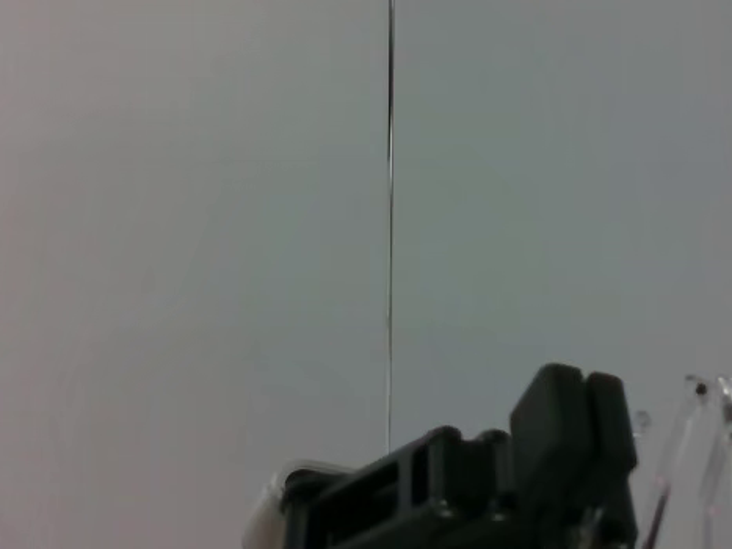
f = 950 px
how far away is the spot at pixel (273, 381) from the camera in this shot 725 mm.
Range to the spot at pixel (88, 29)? 783 mm.
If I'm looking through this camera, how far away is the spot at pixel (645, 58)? 804 mm.
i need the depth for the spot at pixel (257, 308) 735 mm.
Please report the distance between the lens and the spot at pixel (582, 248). 767 mm.
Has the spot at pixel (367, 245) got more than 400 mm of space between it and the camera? Yes.
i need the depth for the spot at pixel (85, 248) 739 mm.
